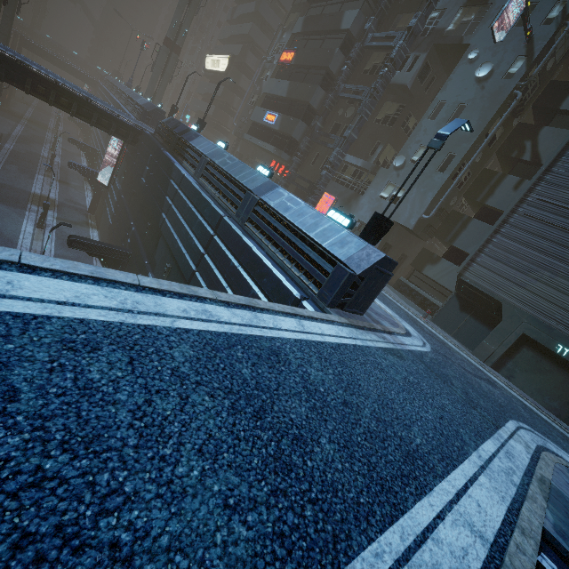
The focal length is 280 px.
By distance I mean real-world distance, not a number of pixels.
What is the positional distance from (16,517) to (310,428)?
2.56 m

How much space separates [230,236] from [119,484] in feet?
32.6

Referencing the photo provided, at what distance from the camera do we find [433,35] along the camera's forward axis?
20953 millimetres

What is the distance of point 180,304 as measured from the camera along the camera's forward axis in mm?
4133

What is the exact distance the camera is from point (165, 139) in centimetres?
2114

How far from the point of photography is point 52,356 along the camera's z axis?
2391mm

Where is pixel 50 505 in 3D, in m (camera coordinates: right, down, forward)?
(-1.34, 1.26, 1.63)

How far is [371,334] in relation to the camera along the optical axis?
7926 mm

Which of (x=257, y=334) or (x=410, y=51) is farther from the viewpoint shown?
(x=410, y=51)

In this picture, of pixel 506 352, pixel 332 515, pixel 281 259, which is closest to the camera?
pixel 332 515

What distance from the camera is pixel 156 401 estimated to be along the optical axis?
101 inches

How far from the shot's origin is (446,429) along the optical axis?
17.4 feet

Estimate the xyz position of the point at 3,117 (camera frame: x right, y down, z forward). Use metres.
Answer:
(-45.00, -26.66, 45.50)

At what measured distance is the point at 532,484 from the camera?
17.1ft

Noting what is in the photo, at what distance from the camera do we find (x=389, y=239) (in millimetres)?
21406

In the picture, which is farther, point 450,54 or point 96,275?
point 450,54

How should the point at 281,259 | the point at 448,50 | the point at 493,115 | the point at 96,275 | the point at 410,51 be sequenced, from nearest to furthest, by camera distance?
the point at 96,275
the point at 281,259
the point at 493,115
the point at 448,50
the point at 410,51

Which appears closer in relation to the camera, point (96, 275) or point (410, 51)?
point (96, 275)

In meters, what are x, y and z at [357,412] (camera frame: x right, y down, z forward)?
(1.07, 1.88, 4.17)

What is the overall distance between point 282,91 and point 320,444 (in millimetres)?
32530

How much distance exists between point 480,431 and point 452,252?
15606mm

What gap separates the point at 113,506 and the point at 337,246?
7452 mm

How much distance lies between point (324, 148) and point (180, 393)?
28.0m
